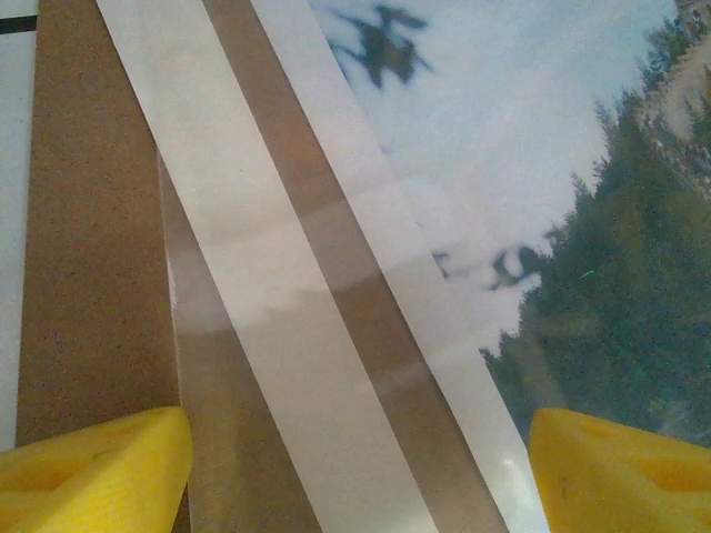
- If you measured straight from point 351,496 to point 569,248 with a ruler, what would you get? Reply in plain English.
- Roughly 10cm.
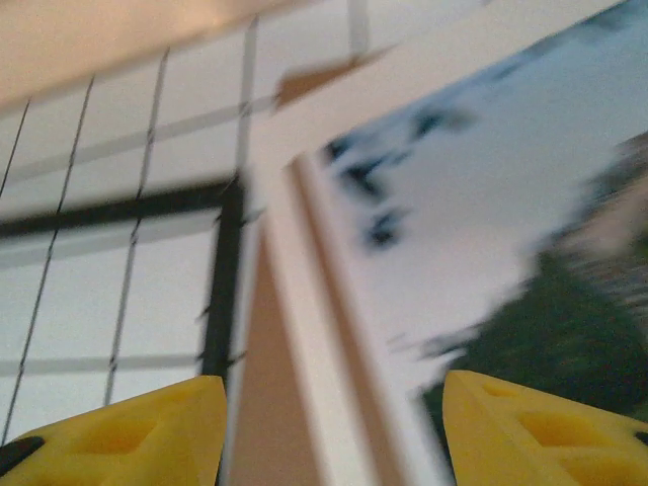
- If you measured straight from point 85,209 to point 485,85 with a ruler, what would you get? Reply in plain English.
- Roughly 35cm.
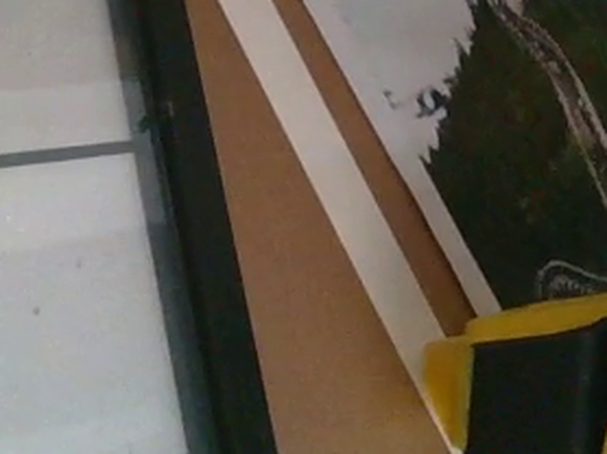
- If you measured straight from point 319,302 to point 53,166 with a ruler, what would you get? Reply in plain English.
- Roughly 10cm.
